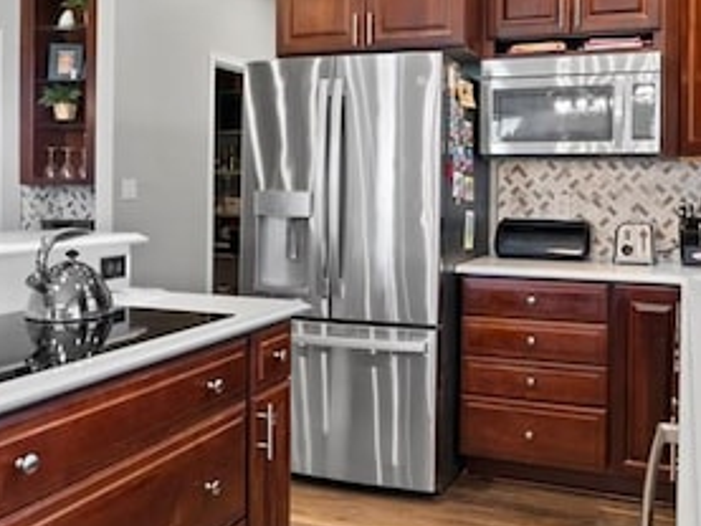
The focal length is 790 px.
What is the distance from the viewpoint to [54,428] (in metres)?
1.50

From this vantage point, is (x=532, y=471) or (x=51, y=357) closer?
(x=51, y=357)

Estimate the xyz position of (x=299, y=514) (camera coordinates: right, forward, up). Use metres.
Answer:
(-0.19, 3.29, -0.99)

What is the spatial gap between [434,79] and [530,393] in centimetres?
139

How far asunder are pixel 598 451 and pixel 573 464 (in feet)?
0.41

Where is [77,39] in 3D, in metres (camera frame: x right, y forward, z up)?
(-1.59, 4.63, 1.32)

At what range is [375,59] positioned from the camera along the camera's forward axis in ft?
10.8

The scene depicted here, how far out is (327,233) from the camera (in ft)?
11.3

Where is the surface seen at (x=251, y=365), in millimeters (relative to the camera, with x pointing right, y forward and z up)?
(-253, 2119, -261)

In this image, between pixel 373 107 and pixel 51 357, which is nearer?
pixel 51 357

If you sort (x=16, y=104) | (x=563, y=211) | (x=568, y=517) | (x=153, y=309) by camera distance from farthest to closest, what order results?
(x=16, y=104), (x=563, y=211), (x=568, y=517), (x=153, y=309)

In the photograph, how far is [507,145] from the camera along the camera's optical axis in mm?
3587

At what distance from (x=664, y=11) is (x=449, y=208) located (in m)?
1.25

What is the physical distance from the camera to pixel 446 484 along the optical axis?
11.5 ft

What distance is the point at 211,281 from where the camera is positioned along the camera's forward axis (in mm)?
5364

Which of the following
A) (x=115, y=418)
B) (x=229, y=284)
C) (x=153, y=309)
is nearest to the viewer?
(x=115, y=418)

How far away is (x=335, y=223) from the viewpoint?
3.44 meters

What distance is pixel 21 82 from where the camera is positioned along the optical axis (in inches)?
183

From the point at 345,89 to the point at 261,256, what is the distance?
0.84 meters

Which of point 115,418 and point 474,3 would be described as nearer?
point 115,418

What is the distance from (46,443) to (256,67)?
239 cm

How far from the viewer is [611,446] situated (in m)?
3.30

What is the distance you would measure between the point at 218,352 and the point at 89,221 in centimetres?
294
